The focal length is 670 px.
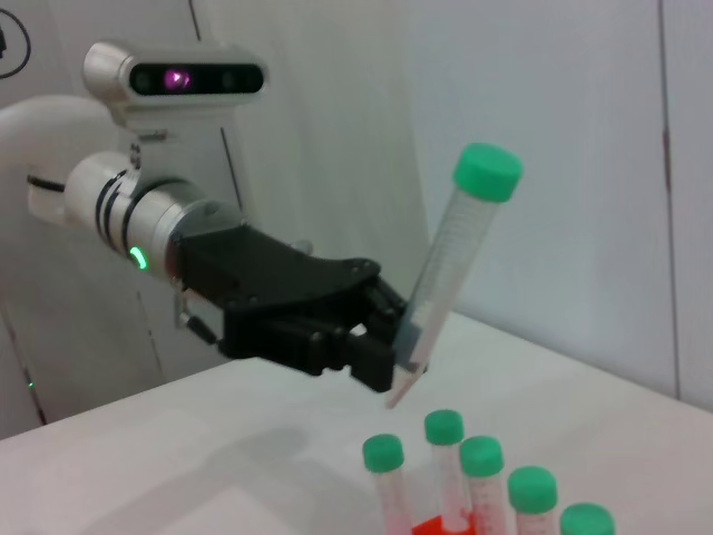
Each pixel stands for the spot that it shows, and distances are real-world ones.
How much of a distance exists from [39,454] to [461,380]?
0.44 m

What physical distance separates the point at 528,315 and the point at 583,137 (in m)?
0.23

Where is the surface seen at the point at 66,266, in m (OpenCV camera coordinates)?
(-0.958, -0.008, 2.190)

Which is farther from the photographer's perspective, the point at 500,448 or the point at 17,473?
the point at 17,473

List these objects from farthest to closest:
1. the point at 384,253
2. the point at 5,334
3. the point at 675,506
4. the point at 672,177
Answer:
the point at 5,334 > the point at 384,253 > the point at 672,177 > the point at 675,506

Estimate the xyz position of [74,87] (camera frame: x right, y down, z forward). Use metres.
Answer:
(-0.897, -0.563, 2.110)

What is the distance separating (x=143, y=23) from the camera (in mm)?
2143

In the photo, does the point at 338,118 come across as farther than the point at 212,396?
Yes

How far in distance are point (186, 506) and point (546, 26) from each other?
0.54 m

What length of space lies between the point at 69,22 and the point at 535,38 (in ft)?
6.04

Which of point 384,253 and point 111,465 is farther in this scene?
point 384,253

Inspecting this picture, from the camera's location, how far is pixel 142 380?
7.828 ft

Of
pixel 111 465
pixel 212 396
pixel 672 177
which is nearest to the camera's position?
pixel 672 177

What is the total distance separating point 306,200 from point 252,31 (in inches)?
18.38

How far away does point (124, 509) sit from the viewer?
1.899 feet

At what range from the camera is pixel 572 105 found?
63.9 cm

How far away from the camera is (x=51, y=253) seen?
2.16 meters

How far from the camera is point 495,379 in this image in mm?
702

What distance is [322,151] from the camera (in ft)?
5.24

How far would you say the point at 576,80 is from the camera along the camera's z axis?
2.051ft

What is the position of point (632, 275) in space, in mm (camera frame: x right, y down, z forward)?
(249, 6, 630)

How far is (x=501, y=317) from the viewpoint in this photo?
84.0 cm

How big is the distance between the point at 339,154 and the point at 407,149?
316 millimetres
